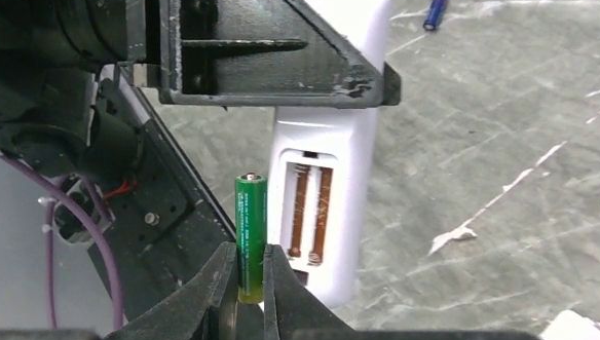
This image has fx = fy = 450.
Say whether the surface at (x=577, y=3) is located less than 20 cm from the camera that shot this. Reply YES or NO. NO
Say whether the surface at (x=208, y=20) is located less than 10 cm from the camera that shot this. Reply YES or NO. NO
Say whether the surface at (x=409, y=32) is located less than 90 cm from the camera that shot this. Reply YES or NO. YES
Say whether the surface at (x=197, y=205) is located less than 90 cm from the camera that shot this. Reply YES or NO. YES
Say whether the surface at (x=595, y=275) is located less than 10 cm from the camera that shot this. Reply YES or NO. NO
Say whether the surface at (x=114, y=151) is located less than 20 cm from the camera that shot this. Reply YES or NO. NO
